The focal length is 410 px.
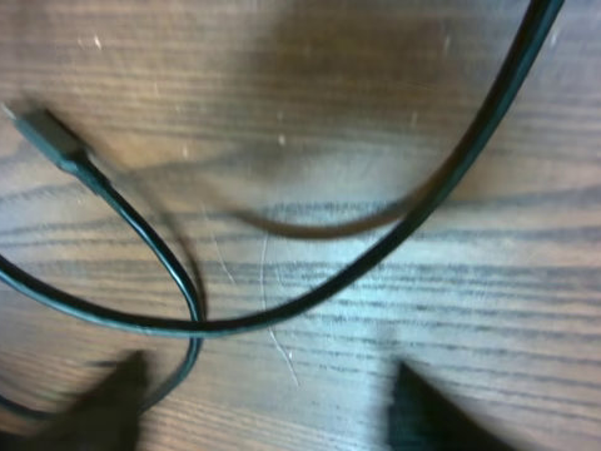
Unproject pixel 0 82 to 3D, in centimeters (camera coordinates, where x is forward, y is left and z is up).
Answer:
(13.4, 10.5, 5.0)

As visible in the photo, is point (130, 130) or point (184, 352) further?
point (184, 352)

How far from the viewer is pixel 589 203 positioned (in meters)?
0.107

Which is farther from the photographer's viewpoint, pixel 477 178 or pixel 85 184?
pixel 85 184

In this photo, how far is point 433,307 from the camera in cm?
13.2

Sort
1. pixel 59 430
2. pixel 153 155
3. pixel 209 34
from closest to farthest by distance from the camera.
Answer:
pixel 59 430 < pixel 209 34 < pixel 153 155

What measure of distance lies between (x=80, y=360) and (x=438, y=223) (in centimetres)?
17.9

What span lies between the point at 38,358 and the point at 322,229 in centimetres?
17.6

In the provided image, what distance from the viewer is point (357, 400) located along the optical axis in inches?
6.21

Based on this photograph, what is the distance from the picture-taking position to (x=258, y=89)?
114mm

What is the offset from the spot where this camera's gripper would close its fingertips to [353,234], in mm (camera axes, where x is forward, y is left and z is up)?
(33, -23, 32)

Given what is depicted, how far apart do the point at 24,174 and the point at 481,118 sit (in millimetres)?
159

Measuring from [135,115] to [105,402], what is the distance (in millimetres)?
90

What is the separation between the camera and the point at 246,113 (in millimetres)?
118

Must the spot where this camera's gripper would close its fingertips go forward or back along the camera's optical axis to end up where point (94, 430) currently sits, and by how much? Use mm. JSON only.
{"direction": "back", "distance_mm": 29}

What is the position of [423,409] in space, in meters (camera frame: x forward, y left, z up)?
(0.079, -0.023, -0.035)

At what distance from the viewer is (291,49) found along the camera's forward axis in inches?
4.24

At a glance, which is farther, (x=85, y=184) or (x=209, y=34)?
(x=85, y=184)

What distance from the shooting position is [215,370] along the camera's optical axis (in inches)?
6.73

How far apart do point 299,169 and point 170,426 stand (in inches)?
6.07

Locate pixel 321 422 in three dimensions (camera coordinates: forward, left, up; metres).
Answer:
(0.169, -0.008, -0.082)

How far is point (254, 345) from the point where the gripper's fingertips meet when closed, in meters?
0.066

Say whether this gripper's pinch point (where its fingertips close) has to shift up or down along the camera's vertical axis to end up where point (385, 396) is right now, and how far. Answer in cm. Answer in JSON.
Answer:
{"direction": "down", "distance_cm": 2.9}

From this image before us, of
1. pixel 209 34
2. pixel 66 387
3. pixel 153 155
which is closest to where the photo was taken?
pixel 209 34

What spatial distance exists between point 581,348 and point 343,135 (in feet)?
0.311

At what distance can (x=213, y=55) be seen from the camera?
113mm

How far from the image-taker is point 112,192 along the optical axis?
0.133 metres
